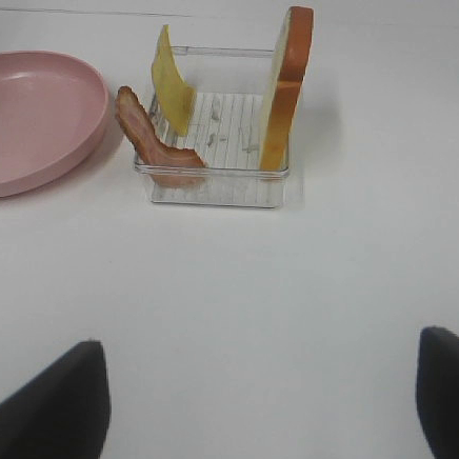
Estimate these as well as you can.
Tracing a straight line with your finger from the white bread slice seen at (x=293, y=46) toward the bacon seen at (x=136, y=125), do you move right or left? left
Would moving the bacon seen at (x=136, y=125) rightward in the camera view bring it horizontally closer to the white bread slice seen at (x=293, y=46)? yes
